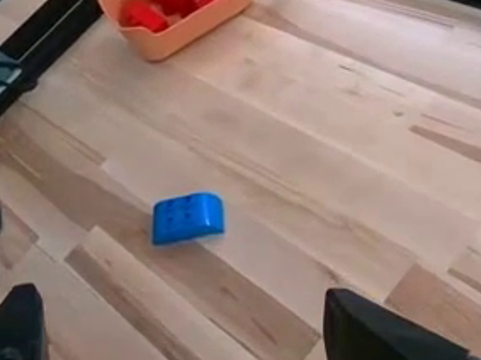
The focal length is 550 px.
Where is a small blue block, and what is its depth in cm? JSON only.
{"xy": [186, 218], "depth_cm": 45.9}
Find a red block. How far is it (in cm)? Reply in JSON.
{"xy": [141, 14], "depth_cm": 58.3}
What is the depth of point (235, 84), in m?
0.542
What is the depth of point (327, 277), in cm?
41.6
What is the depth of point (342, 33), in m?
0.529
